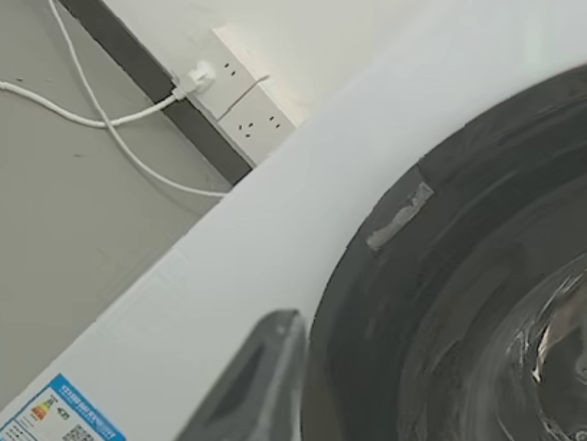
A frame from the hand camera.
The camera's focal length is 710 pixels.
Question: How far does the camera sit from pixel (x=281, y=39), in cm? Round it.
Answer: Approximately 109 cm.

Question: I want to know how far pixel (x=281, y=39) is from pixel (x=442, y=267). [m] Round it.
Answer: Approximately 0.77 m.

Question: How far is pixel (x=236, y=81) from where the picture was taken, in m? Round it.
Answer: Approximately 1.14 m.

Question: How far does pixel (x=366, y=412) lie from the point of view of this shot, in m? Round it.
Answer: Approximately 0.43 m.

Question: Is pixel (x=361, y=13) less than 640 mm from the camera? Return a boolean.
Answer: False

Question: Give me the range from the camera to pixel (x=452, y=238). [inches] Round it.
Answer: Approximately 15 in.

